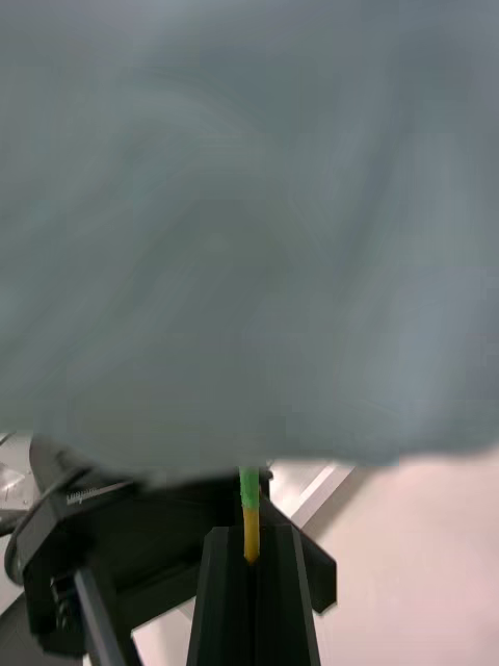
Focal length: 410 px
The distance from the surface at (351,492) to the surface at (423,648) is 164mm.
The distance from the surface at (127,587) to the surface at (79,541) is 33mm.
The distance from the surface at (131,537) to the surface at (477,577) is 311mm.
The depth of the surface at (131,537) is 170mm.
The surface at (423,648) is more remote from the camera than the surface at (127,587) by 147mm.
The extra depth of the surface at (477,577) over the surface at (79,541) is 172mm.
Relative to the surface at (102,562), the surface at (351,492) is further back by 304mm.
